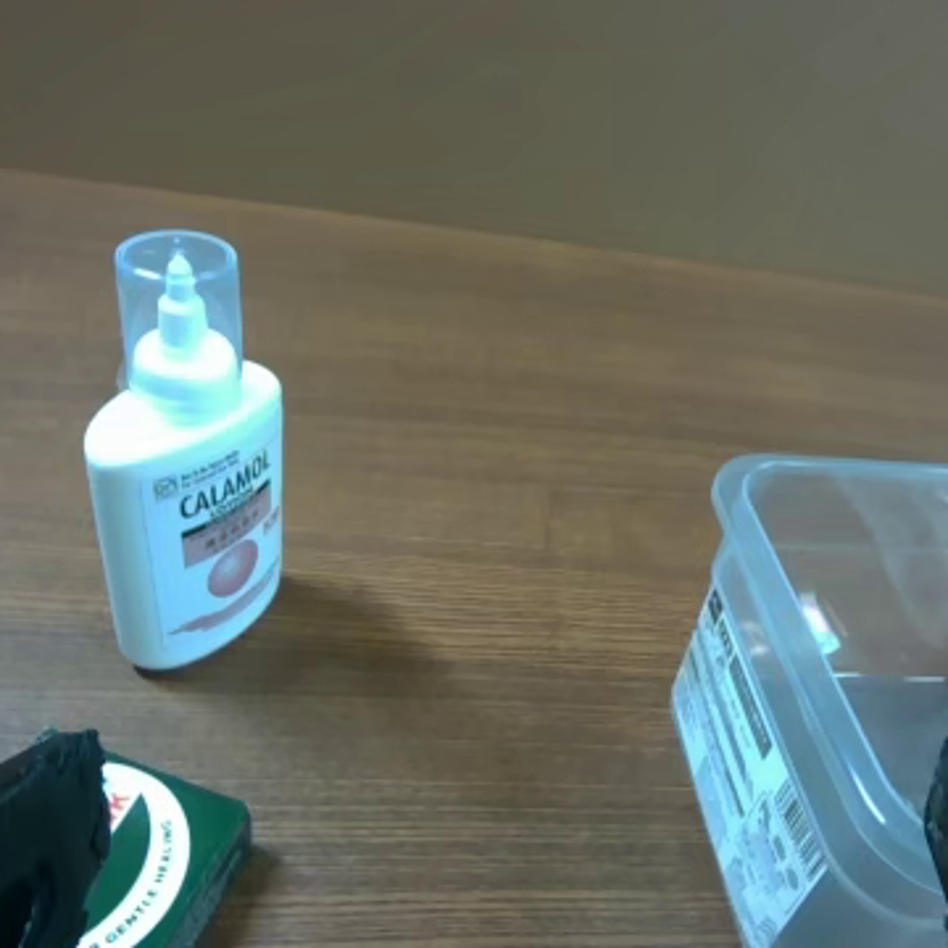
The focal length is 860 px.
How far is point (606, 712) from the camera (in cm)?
29.6
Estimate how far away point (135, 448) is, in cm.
22.4
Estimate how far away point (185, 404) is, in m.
0.227
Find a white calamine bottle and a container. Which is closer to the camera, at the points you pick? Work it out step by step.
White calamine bottle: pixel (185, 435), depth ≈ 22.9 cm
Container: pixel (886, 556), depth ≈ 28.4 cm
Comparison: 22.9 < 28.4
Closer: white calamine bottle
